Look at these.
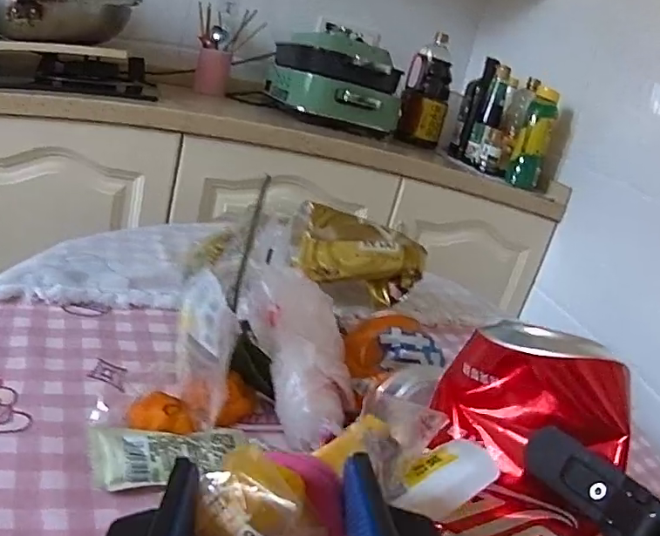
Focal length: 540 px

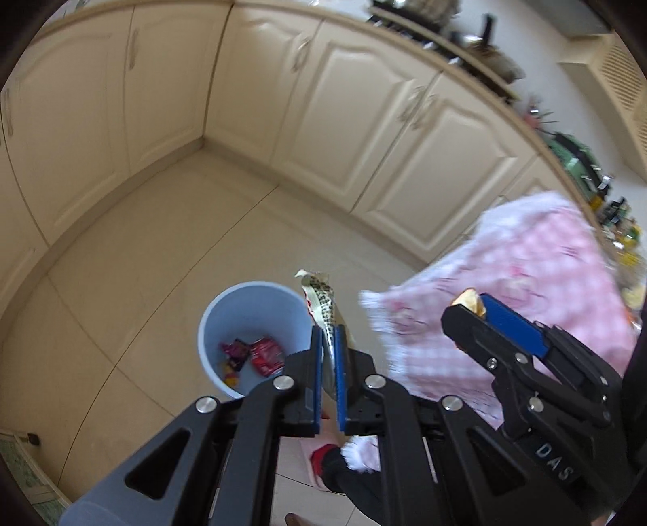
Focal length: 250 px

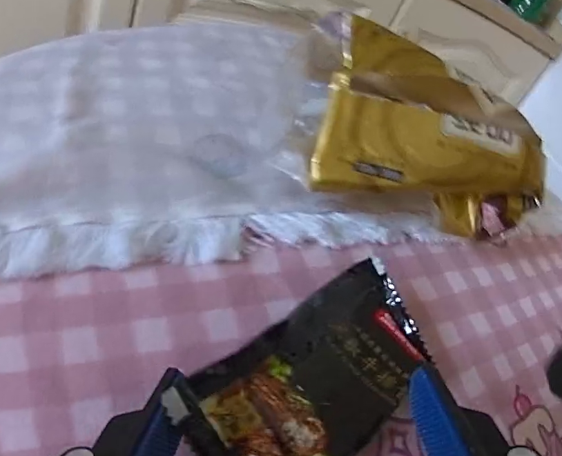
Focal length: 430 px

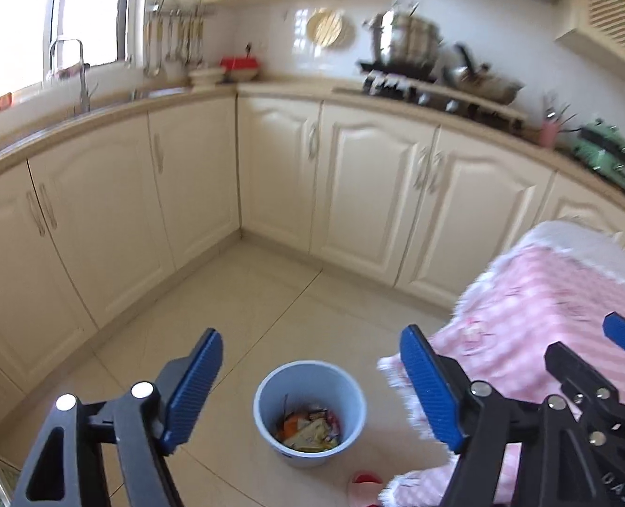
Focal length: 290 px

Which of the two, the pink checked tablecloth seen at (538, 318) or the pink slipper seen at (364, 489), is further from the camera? I think the pink slipper.
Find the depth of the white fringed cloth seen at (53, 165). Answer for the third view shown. 159 millimetres, roughly.
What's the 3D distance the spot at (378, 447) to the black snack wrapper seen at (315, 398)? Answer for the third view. I'd say 33 millimetres.
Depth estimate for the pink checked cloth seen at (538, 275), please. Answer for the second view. Roughly 179 millimetres.
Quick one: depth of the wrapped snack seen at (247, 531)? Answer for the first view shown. 102 millimetres.
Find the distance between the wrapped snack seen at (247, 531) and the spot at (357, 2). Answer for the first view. Close to 1520 millimetres.
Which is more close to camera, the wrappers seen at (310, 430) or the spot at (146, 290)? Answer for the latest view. Closer: the wrappers seen at (310, 430)
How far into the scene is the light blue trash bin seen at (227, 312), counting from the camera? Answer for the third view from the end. Roughly 503 millimetres from the viewpoint.
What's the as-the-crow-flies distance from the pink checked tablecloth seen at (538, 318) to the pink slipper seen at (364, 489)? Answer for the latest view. Around 641 millimetres.
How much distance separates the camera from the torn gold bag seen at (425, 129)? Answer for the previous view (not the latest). Approximately 168 millimetres.
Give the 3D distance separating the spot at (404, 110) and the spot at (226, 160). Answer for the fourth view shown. Straight line: 774 millimetres.
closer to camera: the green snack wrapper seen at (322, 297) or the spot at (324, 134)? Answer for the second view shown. Closer: the green snack wrapper seen at (322, 297)
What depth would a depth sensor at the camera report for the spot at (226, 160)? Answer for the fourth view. Somewhere near 1190 millimetres.
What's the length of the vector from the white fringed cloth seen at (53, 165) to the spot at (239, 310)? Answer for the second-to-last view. About 98 millimetres, straight-line.
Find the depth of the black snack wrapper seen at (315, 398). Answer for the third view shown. About 121 millimetres.
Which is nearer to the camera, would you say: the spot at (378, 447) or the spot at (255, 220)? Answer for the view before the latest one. Should be the spot at (378, 447).
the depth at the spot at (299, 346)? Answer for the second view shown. It's roughly 586 millimetres from the lens.
